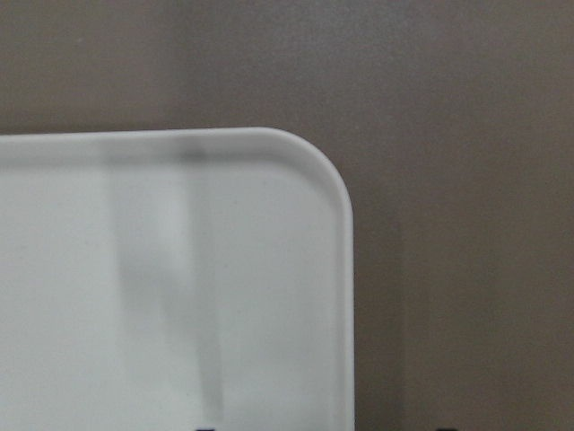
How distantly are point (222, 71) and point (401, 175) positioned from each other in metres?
0.079

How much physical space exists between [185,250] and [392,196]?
82 millimetres

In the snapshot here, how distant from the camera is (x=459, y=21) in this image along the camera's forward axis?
5.97 inches

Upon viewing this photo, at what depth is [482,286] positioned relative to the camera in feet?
0.503

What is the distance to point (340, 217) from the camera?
151 millimetres

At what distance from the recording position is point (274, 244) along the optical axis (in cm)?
15.8

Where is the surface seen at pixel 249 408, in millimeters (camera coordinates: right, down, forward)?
(-15, 75, 160)

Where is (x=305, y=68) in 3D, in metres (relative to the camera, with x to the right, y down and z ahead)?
(0.007, -0.055, 0.157)

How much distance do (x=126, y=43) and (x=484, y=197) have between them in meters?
0.150

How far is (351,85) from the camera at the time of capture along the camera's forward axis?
0.156 metres

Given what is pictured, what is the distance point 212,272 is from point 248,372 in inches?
1.61

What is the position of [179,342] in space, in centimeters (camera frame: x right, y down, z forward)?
(-4.2, 5.0, 16.2)

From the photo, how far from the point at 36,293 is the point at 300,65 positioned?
138 millimetres

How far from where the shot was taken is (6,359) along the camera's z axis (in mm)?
167

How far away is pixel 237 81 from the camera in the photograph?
0.160 metres

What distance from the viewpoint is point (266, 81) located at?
159mm

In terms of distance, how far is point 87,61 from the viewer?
16.6 centimetres

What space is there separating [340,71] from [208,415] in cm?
14.1
